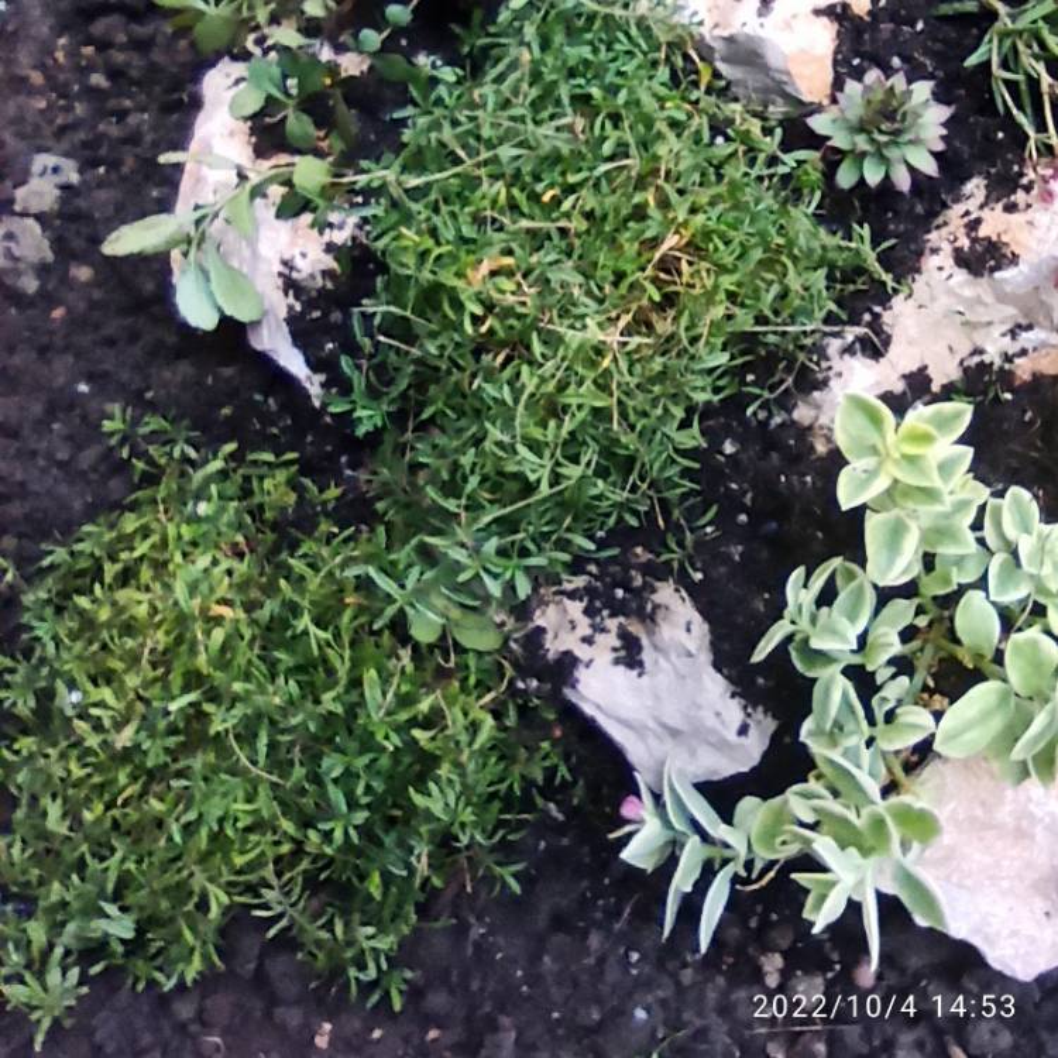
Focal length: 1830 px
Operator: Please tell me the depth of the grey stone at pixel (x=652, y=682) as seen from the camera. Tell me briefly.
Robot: Around 81.9 cm.
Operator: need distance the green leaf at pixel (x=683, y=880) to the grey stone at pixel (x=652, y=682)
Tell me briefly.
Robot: Estimated: 8.9 cm.
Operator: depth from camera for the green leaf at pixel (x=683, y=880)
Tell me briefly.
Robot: Maybe 78.8 cm.
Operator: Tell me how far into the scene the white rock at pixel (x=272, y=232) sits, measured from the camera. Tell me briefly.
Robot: 85.6 cm.
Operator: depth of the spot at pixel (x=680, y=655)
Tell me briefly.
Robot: It's about 81.8 cm away.
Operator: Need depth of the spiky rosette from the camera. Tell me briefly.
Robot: Approximately 80.7 cm.
